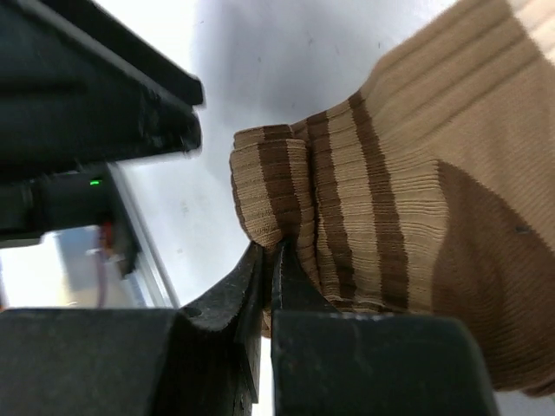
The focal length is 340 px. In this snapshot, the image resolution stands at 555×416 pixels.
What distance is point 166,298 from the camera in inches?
12.08

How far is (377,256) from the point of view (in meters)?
0.121

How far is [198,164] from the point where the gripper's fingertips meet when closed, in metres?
0.109

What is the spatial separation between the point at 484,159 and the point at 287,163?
68 mm

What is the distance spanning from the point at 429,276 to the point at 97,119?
0.110 meters

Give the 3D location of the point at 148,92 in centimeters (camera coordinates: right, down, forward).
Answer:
(-3.9, -3.3, 9.8)

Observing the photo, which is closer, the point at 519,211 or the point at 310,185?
the point at 519,211

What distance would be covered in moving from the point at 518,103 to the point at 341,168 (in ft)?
0.192

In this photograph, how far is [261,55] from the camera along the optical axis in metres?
0.167

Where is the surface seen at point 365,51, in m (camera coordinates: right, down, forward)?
(0.029, -0.056, 0.123)

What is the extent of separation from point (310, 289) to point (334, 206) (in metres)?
0.048

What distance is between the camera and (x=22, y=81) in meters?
0.088

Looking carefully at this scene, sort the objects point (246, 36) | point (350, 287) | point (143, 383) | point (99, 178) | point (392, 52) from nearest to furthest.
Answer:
point (143, 383) → point (392, 52) → point (350, 287) → point (246, 36) → point (99, 178)

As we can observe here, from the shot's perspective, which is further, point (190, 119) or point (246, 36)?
point (246, 36)

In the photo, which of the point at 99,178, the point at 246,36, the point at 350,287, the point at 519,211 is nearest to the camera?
the point at 519,211

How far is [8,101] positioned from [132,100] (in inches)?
1.21

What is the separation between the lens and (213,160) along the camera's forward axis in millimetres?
215

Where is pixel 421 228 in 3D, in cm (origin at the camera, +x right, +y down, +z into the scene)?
(4.3, 0.7, 10.7)

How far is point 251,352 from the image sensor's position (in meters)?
0.071

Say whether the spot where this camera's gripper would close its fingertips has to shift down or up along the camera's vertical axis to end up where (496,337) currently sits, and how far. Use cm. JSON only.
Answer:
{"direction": "down", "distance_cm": 1.8}

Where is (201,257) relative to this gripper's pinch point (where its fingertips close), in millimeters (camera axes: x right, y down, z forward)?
(-55, 19, 98)

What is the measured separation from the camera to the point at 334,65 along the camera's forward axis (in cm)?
13.5

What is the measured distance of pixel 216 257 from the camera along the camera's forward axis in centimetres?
23.0

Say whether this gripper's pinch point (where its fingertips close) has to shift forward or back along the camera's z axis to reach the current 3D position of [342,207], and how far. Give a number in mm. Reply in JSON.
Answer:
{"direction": "back", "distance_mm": 21}

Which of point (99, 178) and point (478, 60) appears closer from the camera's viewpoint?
point (478, 60)

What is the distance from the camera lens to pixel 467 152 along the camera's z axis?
0.093m
